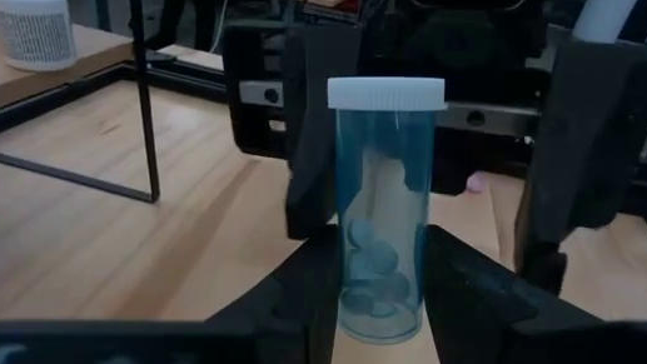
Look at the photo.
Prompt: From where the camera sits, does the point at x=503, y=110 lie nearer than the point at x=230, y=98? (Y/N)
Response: Y

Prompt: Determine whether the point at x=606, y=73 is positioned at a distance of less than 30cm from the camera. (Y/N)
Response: Y

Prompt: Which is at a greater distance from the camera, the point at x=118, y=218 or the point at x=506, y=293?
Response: the point at x=118, y=218

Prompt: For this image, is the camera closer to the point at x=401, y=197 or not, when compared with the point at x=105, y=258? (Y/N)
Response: Y

